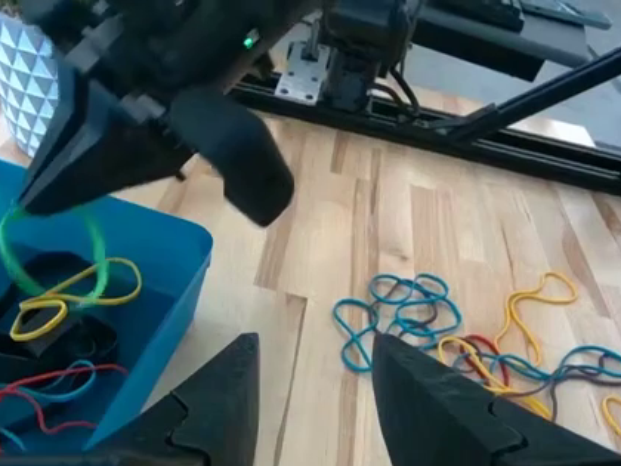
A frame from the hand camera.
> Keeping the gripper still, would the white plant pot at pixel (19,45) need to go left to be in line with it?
no
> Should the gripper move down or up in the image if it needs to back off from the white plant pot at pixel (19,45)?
down
